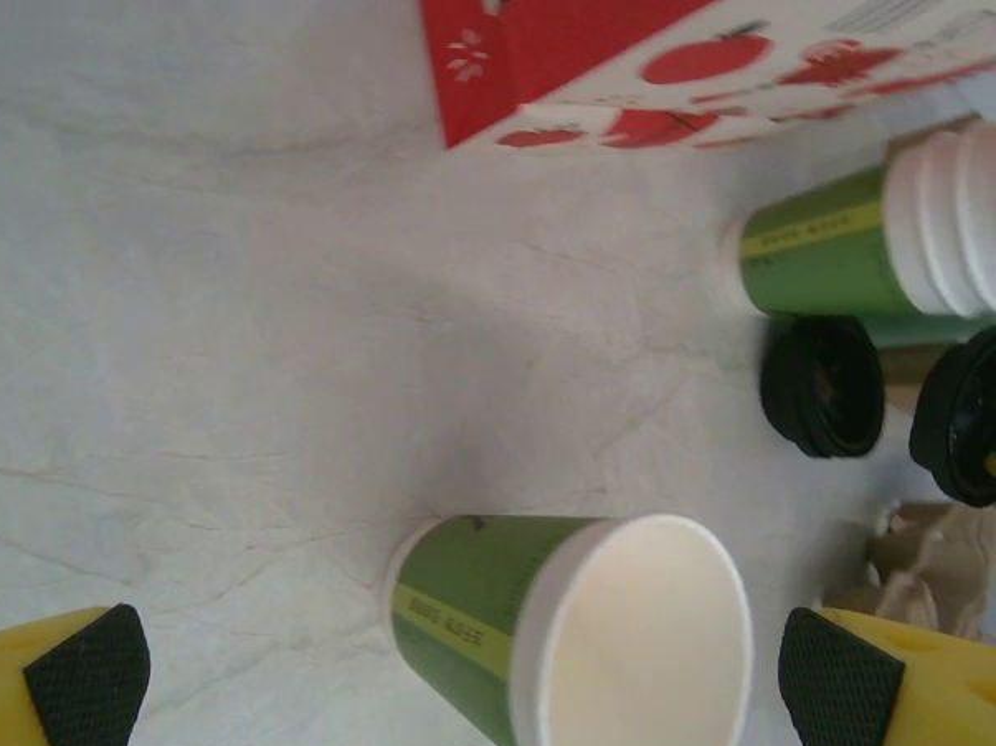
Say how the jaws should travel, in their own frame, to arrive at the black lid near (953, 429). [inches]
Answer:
The fingertips will meet the black lid near (953, 429) after a gripper-frame move of 9.2 in right, 2.9 in down and 7.7 in forward.
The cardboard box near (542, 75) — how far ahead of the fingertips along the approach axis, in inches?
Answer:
7.1 in or so.
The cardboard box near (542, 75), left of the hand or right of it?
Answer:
The answer is right.
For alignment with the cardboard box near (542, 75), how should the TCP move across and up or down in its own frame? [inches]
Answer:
It's 1.1 in right and 3.0 in up in the gripper's frame.
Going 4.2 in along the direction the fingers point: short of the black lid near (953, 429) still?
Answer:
yes
